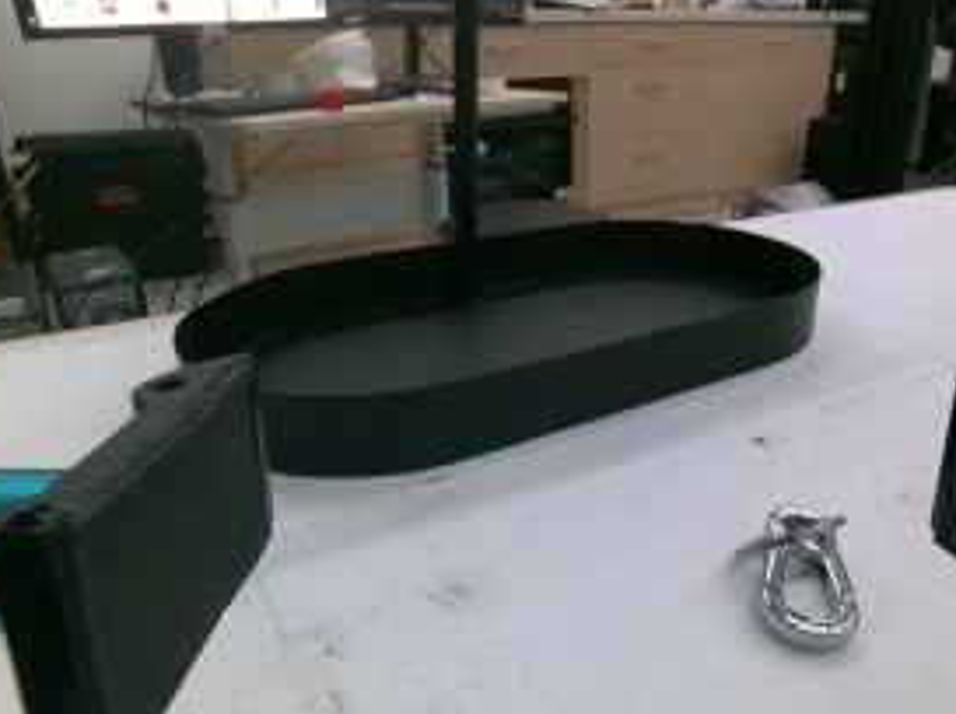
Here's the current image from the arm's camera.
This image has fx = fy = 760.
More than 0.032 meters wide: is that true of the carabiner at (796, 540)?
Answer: no
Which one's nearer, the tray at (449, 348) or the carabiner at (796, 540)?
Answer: It looks like the carabiner is nearer.
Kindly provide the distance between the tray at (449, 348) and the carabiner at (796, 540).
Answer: I'd say 18.7 centimeters.
